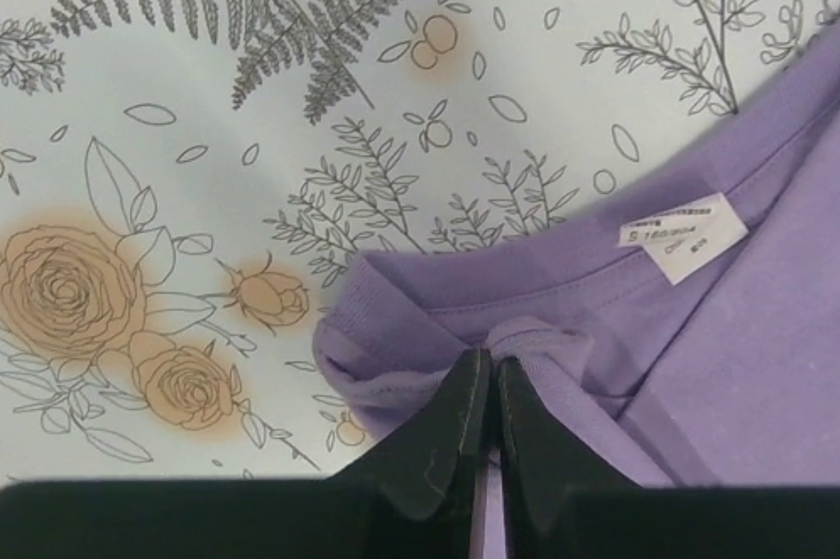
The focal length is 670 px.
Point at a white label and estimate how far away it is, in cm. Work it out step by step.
Position in the image: (695, 233)
Endpoints: (650, 255), (727, 203)
Apparent span = √((727 - 650)² + (255 - 203)²) = 93 px
Actual span ≈ 2.4 cm
Distance = focal length · actual span / apparent span = 670 · 2.4 / 93 = 17.3 cm
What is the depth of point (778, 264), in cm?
17.8
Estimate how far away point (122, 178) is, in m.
0.172
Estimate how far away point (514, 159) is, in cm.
17.4
